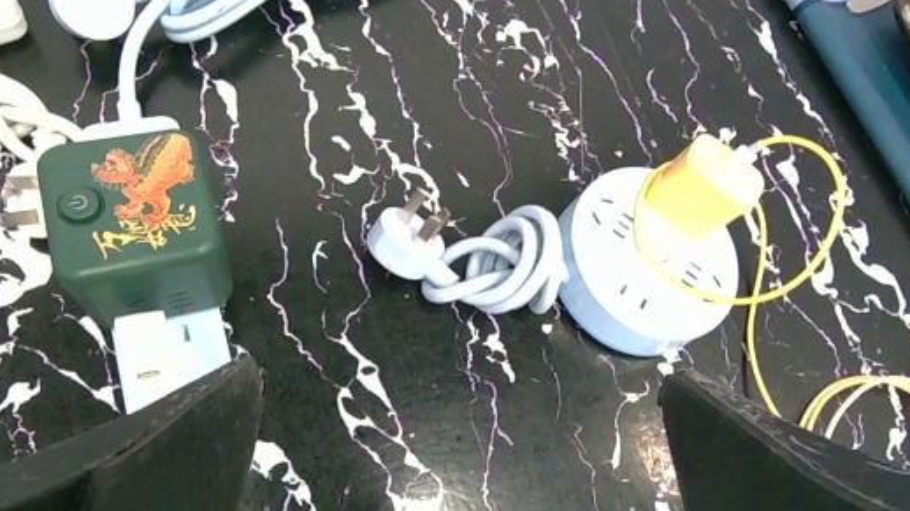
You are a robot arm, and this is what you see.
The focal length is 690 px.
Any idea how wide the yellow plug at (708, 187) is? -> 5.0cm
What's the range from the camera to the yellow plug at (708, 187)? -> 33.7cm
